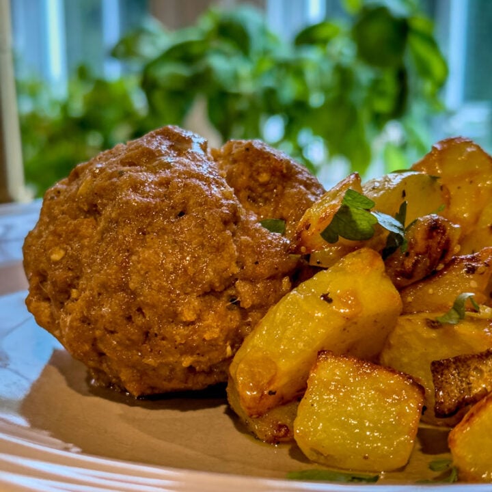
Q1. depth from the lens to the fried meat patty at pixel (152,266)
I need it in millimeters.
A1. 236 mm or so.

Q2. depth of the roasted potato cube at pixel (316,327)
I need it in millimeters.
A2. 225 mm or so.

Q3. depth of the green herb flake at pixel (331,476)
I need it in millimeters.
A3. 209 mm or so.

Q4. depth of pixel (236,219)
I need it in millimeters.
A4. 246 mm or so.

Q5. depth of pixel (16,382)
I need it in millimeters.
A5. 263 mm or so.

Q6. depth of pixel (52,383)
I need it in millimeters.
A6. 266 mm or so.

